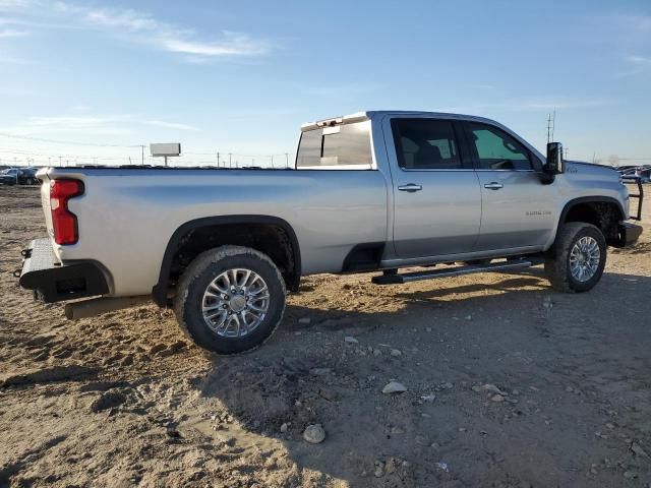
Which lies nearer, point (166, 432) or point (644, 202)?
point (166, 432)

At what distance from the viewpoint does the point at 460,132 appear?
18.9 feet

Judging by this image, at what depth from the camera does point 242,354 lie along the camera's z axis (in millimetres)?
4273

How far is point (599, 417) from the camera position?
333 cm

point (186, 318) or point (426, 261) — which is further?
point (426, 261)

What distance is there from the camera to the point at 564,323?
17.2 ft

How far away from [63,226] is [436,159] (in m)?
3.55

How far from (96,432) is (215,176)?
198 centimetres

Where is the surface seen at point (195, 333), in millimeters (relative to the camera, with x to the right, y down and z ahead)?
(-996, 691, 4090)

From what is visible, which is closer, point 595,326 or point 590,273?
point 595,326

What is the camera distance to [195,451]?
2.92 metres

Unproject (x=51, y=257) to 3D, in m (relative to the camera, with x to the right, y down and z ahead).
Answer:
(-2.08, 0.10, 4.05)

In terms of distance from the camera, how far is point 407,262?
5.27 m

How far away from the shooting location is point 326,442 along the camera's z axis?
3043 mm

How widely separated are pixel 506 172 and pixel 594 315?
1.75 meters

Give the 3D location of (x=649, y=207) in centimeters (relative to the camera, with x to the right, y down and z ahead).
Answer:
(1144, -128, 1881)

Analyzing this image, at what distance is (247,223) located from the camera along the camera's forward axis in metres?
4.31

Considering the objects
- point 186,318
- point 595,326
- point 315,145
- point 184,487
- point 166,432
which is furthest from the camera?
point 315,145

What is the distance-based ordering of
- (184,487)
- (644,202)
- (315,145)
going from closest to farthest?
(184,487), (315,145), (644,202)

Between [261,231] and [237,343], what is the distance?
978mm

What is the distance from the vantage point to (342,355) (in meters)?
4.27

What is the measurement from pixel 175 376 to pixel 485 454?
224cm

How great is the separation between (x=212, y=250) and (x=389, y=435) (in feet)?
6.60
